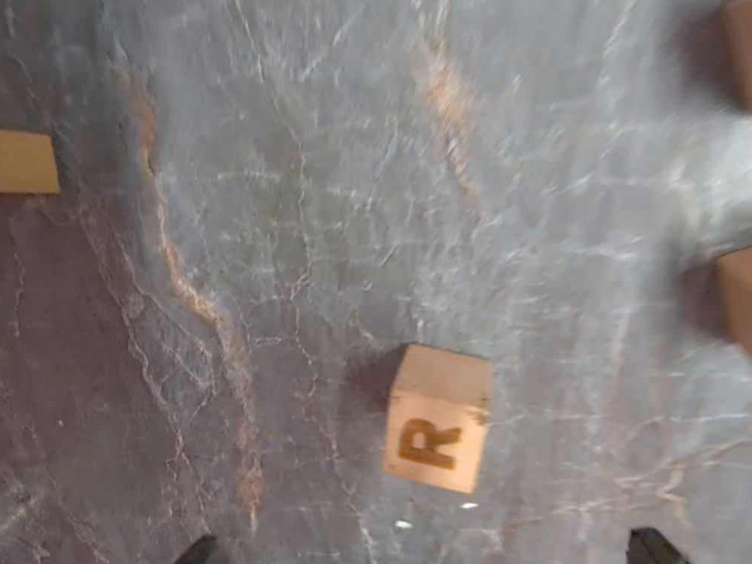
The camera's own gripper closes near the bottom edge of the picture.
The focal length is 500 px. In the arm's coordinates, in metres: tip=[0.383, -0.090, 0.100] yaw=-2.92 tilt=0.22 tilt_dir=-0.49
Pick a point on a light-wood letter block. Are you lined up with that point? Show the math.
Light-wood letter block: at (441, 401)
Spot straight below the gripper: (468, 339)
Error right in the picture: about -0.005 m
Error up in the picture: about -0.005 m
Picture right, in the arm's axes = (cos(yaw), sin(yaw)) = (cos(-2.92), sin(-2.92)) = (-0.976, -0.220)
Picture up, in the arm's axes = (-sin(yaw), cos(yaw)) = (0.220, -0.976)
Move = error right * picture right + error up * picture up = -0.005 * (-0.976, -0.220) + (-0.005) * (0.220, -0.976) = (0.004, 0.006) m
Target = tip + move = (0.383, -0.090) + (0.004, 0.006) = (0.387, -0.084) m
Length of the move = sqrt(0.004^2 + 0.006^2) = 0.007 m
Lined up (within 0.02 m)? 0.007 < 0.02, so yes
